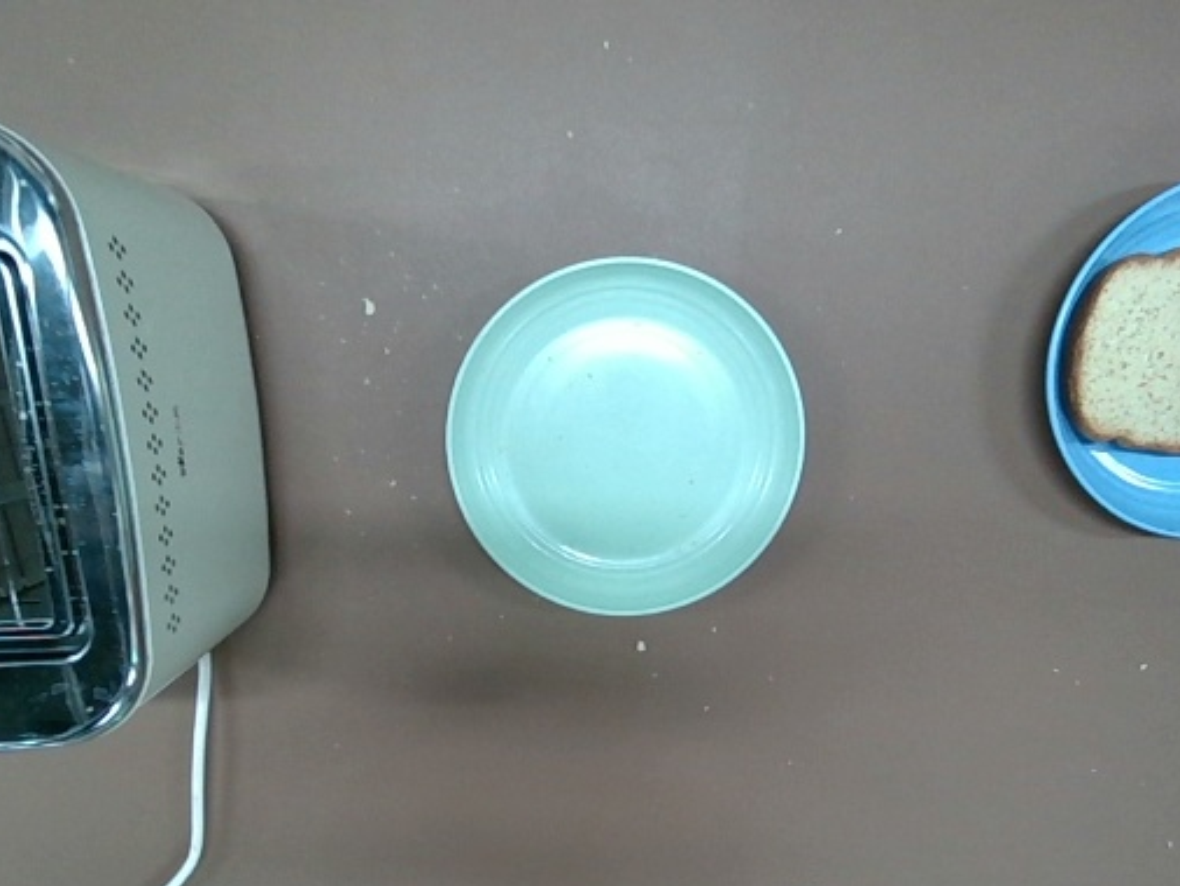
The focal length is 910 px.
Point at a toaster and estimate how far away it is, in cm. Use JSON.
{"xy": [40, 301], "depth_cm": 33.2}
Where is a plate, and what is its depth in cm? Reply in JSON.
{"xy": [626, 418], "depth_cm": 51.8}
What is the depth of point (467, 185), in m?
0.492
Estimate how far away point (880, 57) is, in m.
0.477
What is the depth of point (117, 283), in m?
0.357
